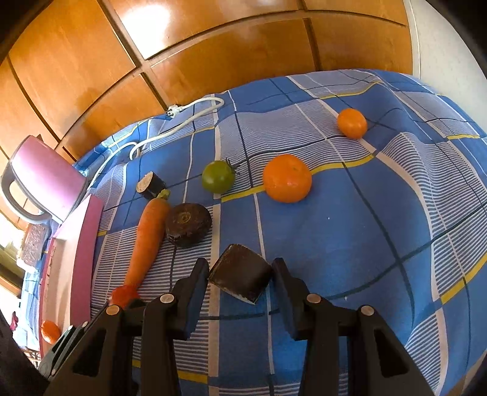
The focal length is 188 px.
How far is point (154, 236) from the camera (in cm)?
16.2
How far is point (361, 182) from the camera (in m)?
0.14
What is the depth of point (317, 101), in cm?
23.7
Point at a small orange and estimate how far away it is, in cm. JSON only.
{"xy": [351, 123], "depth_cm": 15.8}
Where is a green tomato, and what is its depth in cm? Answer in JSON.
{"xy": [217, 179], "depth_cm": 17.1}
